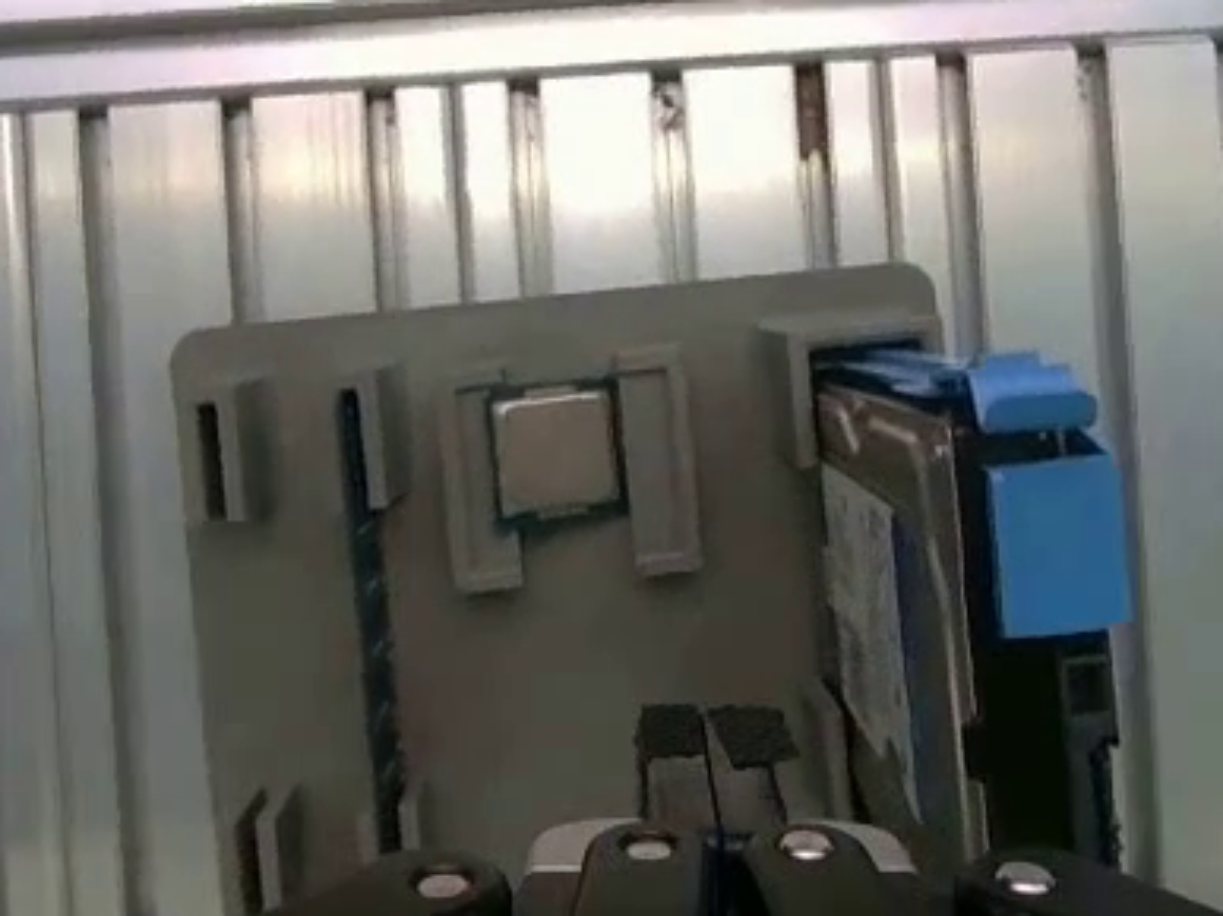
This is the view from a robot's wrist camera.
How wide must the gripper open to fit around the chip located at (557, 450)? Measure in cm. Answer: 3.3 centimeters
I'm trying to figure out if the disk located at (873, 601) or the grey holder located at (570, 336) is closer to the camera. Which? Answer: the disk
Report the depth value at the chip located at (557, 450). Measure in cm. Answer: 32.8 centimeters
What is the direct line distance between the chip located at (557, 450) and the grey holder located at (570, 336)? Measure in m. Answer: 0.031 meters
